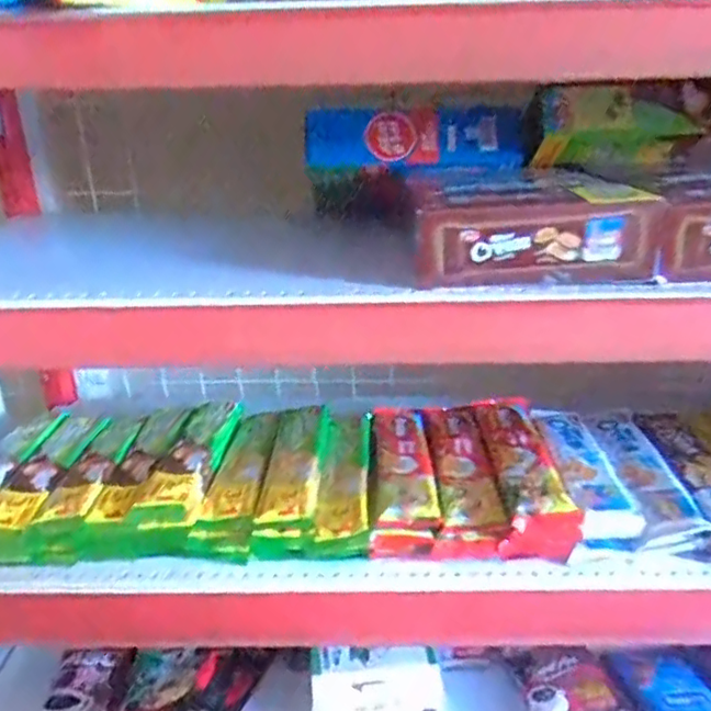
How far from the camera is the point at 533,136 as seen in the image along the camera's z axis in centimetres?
59.1

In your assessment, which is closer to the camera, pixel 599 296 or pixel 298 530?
pixel 599 296

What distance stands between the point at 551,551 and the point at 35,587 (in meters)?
0.42

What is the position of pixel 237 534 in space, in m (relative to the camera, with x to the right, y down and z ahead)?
(-0.100, 0.153, 0.564)

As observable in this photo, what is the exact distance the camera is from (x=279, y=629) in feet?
1.74

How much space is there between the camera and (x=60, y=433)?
727 millimetres

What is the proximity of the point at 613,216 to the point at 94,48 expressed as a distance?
1.739ft

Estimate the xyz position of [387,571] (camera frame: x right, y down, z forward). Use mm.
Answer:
(27, 179, 549)

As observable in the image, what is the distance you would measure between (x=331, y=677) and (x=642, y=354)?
407 millimetres

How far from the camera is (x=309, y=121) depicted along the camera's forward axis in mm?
600

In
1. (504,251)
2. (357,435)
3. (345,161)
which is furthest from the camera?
(357,435)

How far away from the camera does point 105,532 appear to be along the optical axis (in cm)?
56.3

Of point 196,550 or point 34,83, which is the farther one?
point 34,83

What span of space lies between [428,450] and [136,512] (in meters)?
0.27

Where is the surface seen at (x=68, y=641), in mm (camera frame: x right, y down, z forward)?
(-230, 229, 530)

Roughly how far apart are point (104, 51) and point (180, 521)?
46.4 cm

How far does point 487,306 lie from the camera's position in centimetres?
44.1

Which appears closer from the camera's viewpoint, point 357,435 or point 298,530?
point 298,530

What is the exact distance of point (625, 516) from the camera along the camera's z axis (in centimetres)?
53.8

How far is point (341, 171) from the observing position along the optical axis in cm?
62.3

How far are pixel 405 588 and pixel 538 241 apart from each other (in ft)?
0.97

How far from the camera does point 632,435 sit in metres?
0.65

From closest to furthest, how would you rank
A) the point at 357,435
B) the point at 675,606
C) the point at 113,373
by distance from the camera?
the point at 675,606 → the point at 357,435 → the point at 113,373
